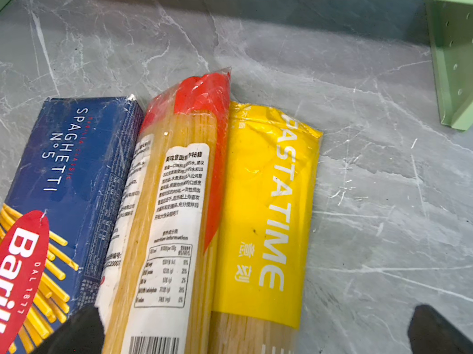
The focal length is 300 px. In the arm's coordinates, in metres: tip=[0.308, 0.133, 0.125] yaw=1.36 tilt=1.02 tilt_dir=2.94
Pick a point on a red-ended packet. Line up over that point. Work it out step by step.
Red-ended packet: pixel (155, 297)
Spot straight below the gripper: (258, 331)
Offset right in the picture ≈ -0.053 m
Offset up in the picture ≈ 0.013 m
Picture right, in the arm's axes = (cos(yaw), sin(yaw)) = (cos(1.36), sin(1.36)) = (0.209, 0.978)
Picture up, in the arm's axes = (-sin(yaw), cos(yaw)) = (-0.978, 0.209)
Move = offset right × picture right + offset up × picture up = -0.053 × (0.209, 0.978) + 0.013 × (-0.978, 0.209) = (-0.024, -0.049) m
Target = tip + move = (0.308, 0.133) + (-0.024, -0.049) = (0.284, 0.084) m
Length of the move = √((-0.024)² + (-0.049)²) = 0.055 m
Lined up already (within 0.02 m)? 0.055 ≥ 0.02, so no
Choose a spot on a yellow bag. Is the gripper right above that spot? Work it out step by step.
Yellow bag: pixel (272, 142)
Spot straight below the gripper: (258, 331)
Offset right in the picture ≈ 0.010 m
Offset up in the picture ≈ 0.117 m
Picture right, in the arm's axes = (cos(yaw), sin(yaw)) = (cos(1.36), sin(1.36)) = (0.209, 0.978)
Picture up, in the arm's axes = (-sin(yaw), cos(yaw)) = (-0.978, 0.209)
Move = offset right × picture right + offset up × picture up = 0.010 × (0.209, 0.978) + 0.117 × (-0.978, 0.209) = (-0.112, 0.034) m
Target = tip + move = (0.308, 0.133) + (-0.112, 0.034) = (0.196, 0.167) m
Length of the move = √((-0.112)² + 0.034²) = 0.117 m
Lined up (within 0.02 m)? 0.117 ≥ 0.02, so no
